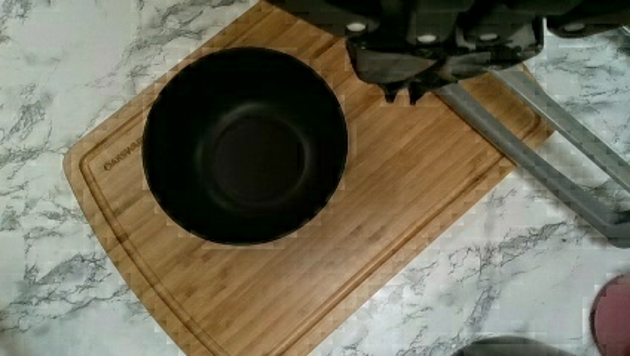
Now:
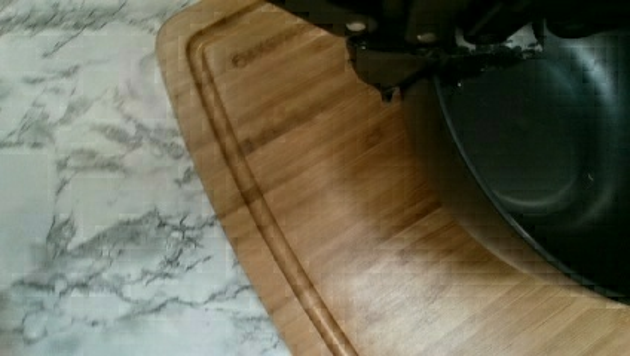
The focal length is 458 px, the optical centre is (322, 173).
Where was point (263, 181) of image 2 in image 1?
[128, 229]
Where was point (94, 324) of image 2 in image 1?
[54, 317]
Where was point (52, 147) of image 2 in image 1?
[20, 228]
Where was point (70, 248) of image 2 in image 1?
[37, 280]
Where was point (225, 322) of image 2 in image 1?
[122, 306]
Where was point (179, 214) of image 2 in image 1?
[91, 253]
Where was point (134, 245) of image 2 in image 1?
[70, 273]
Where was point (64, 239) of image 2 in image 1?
[33, 276]
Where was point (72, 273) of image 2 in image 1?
[39, 293]
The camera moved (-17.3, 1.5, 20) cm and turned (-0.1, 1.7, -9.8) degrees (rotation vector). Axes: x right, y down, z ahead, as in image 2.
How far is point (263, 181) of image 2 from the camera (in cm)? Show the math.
Same point in image 1: (128, 229)
Lens distortion: small
Without the rotation = (128, 229) rotated by (0.1, -1.7, 9.8) degrees = (105, 193)
Disparity in x = 105 - 263 = -158 px
Pixels from centre = 105 - 322 = -217 px
Depth = (focal length * move right - pixels from centre * move ahead) / disparity = (458 * (-17.3) - (-217) * 20) / (-158) = (-7923.4 - (-4340)) / (-158) = -3583.4 / (-158) = 22.7 cm
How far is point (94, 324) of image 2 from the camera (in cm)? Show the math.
Same point in image 1: (54, 317)
Lens distortion: small
Without the rotation = (54, 317) rotated by (0.1, -1.7, 9.8) degrees = (15, 269)
Disparity in x = 15 - 94 = -79 px
Pixels from centre = 15 - 322 = -307 px
Depth = (focal length * move right - pixels from centre * move ahead) / disparity = (458 * (-17.3) - (-307) * 20) / (-79) = (-7923.4 - (-6140)) / (-79) = -1783.4 / (-79) = 22.6 cm
